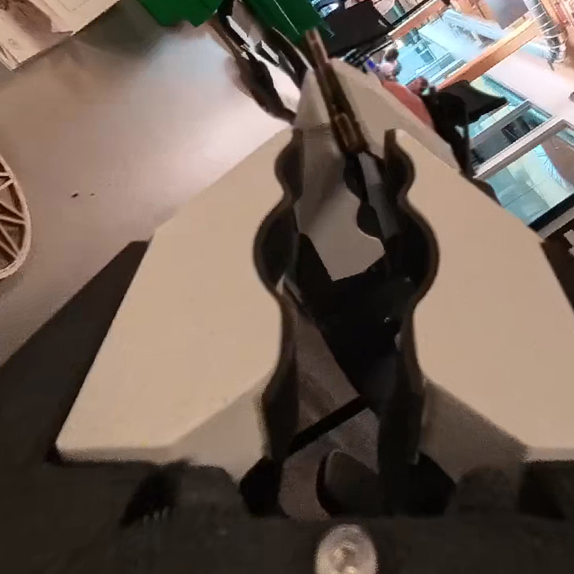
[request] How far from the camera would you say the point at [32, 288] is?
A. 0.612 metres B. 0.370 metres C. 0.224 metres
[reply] C
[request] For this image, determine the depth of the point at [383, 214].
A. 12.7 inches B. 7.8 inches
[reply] B
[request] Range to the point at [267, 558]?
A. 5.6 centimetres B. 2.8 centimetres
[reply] A
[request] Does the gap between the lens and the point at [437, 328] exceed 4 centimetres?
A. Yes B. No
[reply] A
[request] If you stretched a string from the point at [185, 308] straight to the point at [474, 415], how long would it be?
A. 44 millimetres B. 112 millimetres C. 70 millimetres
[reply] A
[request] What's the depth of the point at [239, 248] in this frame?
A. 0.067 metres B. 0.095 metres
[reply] B
